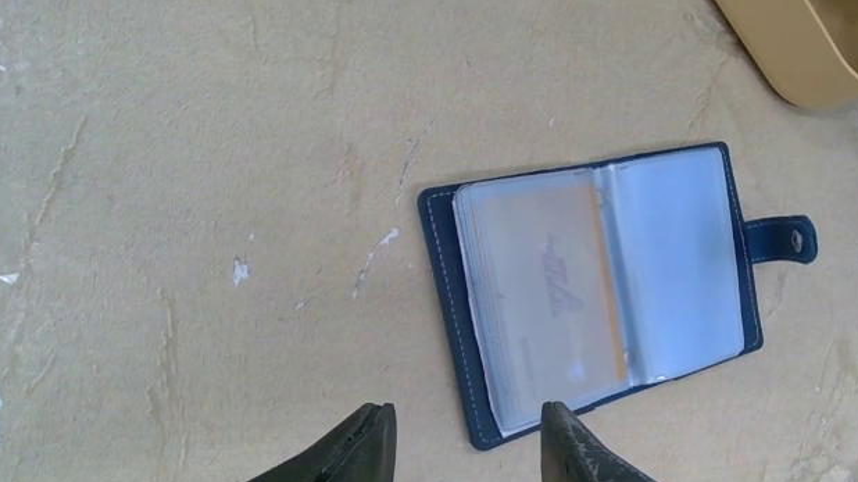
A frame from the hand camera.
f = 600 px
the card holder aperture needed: 9.9 centimetres
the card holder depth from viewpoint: 25.1 centimetres
